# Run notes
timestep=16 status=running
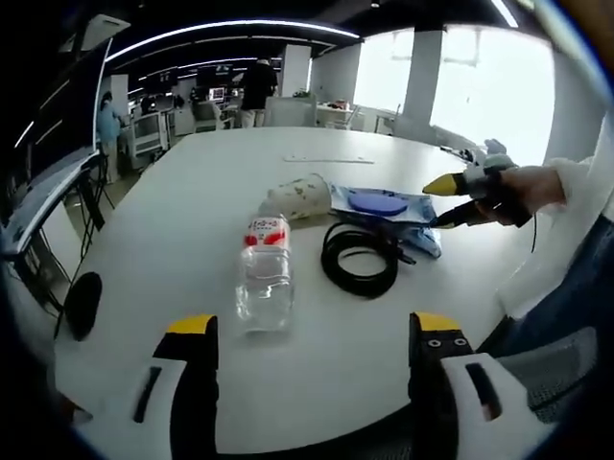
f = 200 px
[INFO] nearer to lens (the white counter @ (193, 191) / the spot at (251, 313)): The spot at (251, 313).
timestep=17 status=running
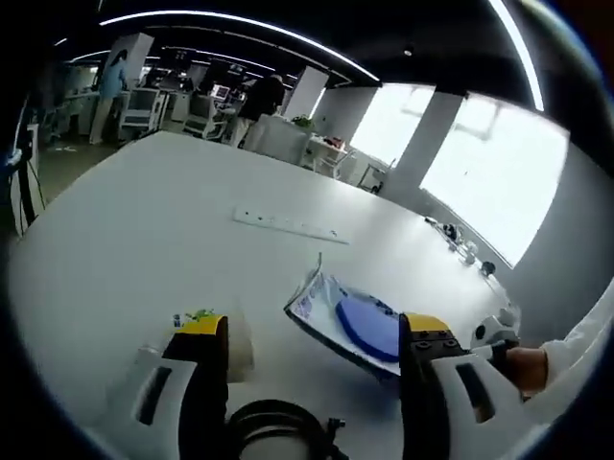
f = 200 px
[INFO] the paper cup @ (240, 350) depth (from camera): 14.2 cm.
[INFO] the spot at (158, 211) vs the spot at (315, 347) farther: The spot at (158, 211).
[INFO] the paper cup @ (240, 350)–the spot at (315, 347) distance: 12.1 cm.
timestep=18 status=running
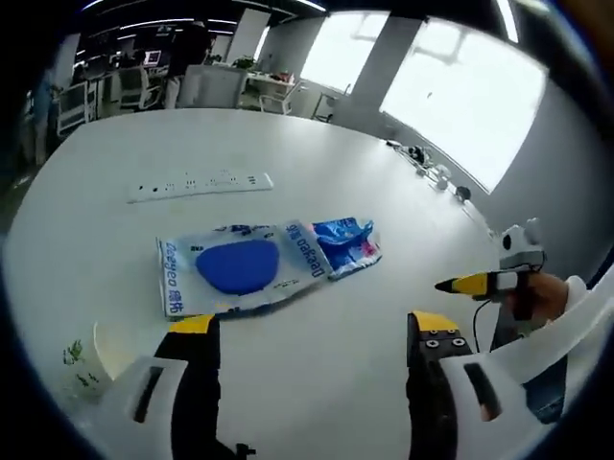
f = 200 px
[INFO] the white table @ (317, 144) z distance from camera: 68.9 cm.
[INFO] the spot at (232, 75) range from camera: 101.1 cm.
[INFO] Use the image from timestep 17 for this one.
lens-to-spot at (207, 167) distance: 54.4 cm.
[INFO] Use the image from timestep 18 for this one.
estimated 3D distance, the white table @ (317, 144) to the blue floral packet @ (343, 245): 49.5 cm.
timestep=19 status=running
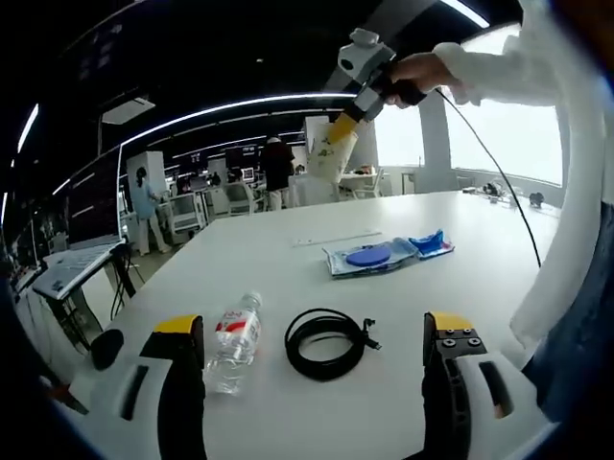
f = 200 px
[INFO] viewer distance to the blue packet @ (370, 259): 44.2 cm.
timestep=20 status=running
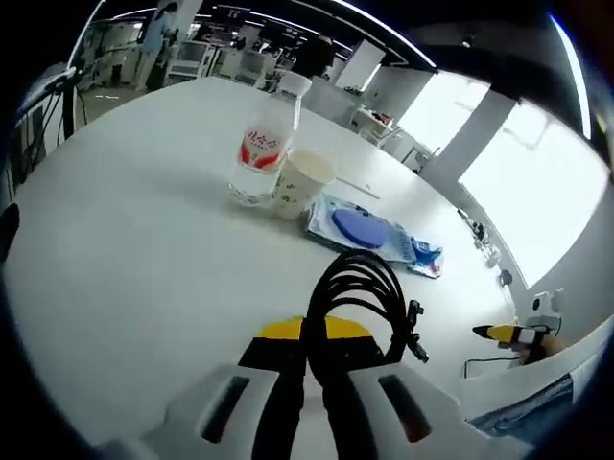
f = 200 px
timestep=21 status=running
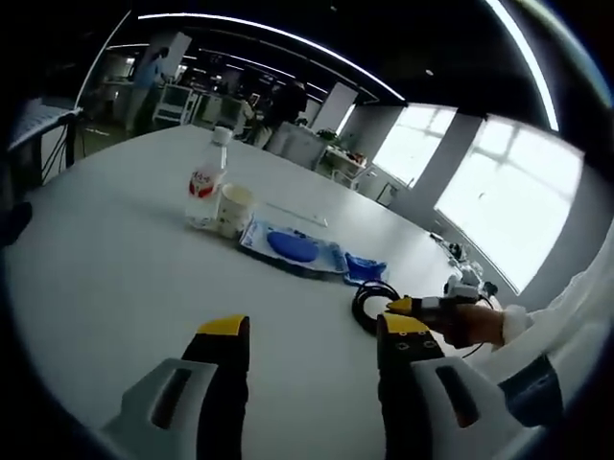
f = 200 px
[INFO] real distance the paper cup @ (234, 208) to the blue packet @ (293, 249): 14.1 cm.
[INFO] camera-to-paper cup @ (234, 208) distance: 30.5 cm.
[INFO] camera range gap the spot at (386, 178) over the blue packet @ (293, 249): 334.6 cm.
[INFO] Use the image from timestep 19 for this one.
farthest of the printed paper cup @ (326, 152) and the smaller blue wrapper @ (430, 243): The smaller blue wrapper.
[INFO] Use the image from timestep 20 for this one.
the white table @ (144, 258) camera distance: 14.6 cm.
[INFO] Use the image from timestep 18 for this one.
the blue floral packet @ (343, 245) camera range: 32.4 cm.
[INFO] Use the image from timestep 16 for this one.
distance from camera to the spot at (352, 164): 58.4 cm.
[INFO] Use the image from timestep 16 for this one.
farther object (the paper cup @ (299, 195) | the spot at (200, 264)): The paper cup @ (299, 195).
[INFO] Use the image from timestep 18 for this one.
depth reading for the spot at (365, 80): 227.9 cm.
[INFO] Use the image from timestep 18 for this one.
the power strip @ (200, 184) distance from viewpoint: 33.0 cm.
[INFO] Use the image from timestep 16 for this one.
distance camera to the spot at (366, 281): 22.4 cm.
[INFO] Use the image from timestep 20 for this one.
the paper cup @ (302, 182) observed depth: 23.3 cm.
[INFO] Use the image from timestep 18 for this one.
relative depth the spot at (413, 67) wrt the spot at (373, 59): -35.3 cm.
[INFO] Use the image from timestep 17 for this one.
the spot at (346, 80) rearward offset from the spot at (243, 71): 207.4 cm.
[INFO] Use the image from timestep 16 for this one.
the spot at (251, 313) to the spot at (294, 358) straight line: 5.7 cm.
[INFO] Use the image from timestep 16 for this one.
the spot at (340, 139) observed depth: 86.4 cm.
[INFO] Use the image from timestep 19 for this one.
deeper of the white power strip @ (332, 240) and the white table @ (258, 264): The white power strip.
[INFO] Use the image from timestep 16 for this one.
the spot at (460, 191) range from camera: 22.3 cm.
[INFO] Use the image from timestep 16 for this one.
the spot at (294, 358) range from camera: 15.6 cm.
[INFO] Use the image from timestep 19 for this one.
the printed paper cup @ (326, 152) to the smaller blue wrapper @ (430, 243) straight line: 38.1 cm.
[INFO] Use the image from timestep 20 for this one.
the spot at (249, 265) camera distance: 20.9 cm.
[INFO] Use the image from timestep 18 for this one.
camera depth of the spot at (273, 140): 58.5 cm.
